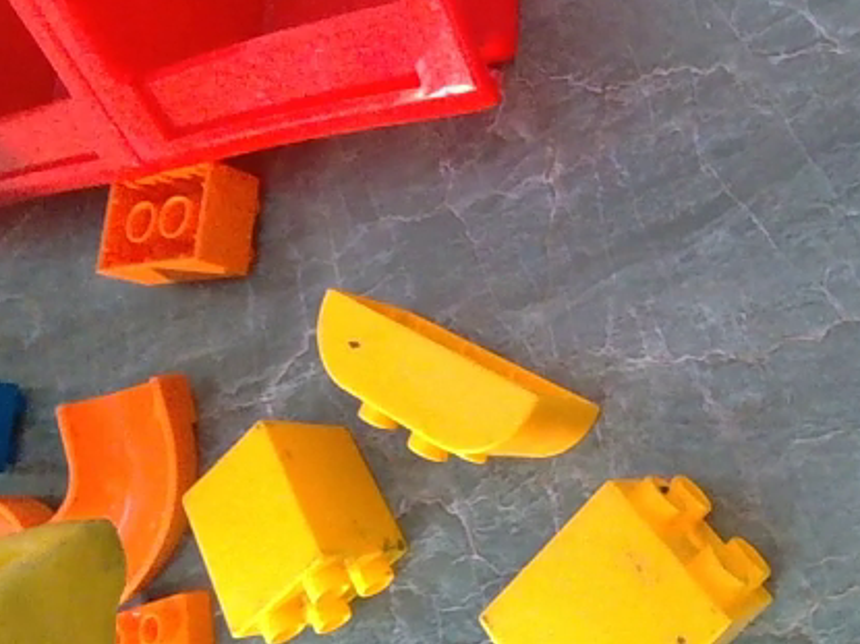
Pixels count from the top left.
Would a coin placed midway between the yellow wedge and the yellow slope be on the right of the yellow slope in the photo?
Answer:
yes
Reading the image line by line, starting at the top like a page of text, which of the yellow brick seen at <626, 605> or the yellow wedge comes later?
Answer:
the yellow brick
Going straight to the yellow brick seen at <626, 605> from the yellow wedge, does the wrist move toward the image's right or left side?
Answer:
right
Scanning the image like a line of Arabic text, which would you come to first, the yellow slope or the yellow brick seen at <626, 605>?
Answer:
the yellow brick
